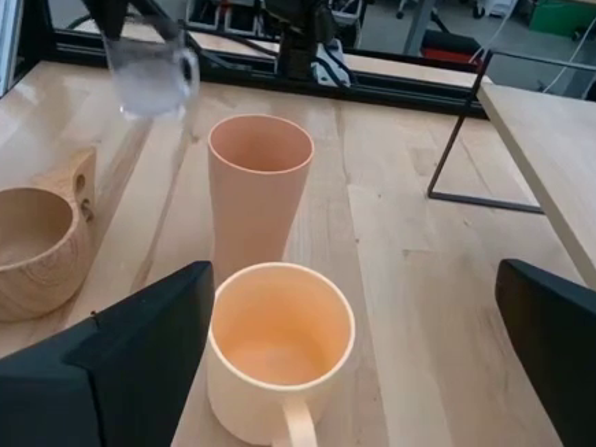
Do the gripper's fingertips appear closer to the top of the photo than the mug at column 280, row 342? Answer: yes
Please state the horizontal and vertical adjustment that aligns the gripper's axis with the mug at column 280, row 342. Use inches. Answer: left by 1.3in, then down by 6.0in
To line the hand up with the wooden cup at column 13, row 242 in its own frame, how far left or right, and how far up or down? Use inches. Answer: left by 9.8in, then down by 3.8in
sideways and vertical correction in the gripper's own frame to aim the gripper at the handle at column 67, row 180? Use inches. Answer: left by 8.1in, then down by 2.0in
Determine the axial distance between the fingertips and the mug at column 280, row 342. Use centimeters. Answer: 16.9cm
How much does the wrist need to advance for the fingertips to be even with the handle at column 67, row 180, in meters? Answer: 0.239m
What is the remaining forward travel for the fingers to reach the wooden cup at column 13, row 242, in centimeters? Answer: 22.0cm
